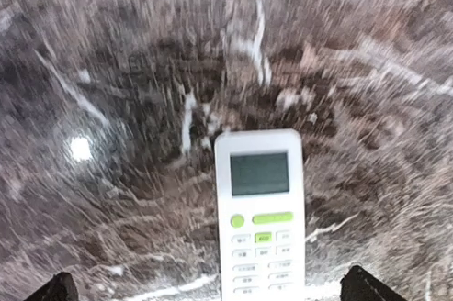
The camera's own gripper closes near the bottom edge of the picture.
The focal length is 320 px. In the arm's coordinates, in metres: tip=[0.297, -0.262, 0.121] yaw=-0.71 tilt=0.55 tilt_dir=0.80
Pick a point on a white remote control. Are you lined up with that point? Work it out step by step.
White remote control: pixel (259, 164)
Where the gripper would land: (203, 228)
Error right in the picture: about 0.034 m
Error up in the picture: about 0.041 m
Picture right, in the arm's axes = (cos(yaw), sin(yaw)) = (cos(-0.71), sin(-0.71)) = (0.758, -0.652)
Picture up, in the arm's axes = (-sin(yaw), cos(yaw)) = (0.652, 0.758)
Move = error right * picture right + error up * picture up = 0.034 * (0.758, -0.652) + 0.041 * (0.652, 0.758) = (0.053, 0.009) m
New position = tip + move = (0.297, -0.262) + (0.053, 0.009) = (0.350, -0.253) m
Distance to move = sqrt(0.053^2 + 0.009^2) = 0.054 m
Lined up (within 0.02 m)? 0.054 >= 0.02, so no
